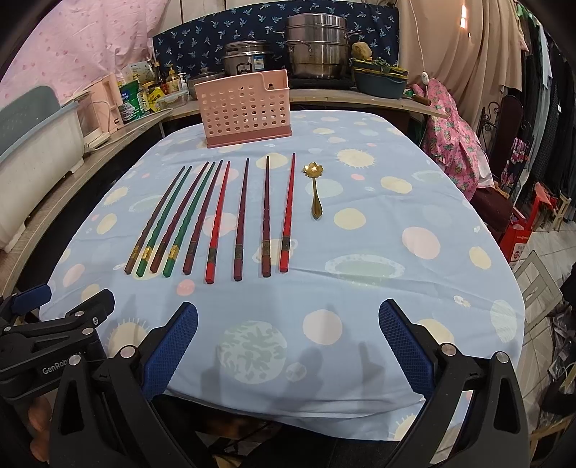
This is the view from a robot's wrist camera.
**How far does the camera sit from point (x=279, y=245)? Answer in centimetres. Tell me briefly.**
The z-distance from the camera to point (x=279, y=245) is 22.3 centimetres.

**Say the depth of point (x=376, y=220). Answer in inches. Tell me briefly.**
Relative to the camera, point (x=376, y=220) sits at a depth of 9.4 inches.

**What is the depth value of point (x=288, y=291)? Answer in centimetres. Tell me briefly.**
The depth of point (x=288, y=291) is 18.6 centimetres.

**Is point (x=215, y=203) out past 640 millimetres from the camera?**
no

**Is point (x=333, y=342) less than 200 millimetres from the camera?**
yes

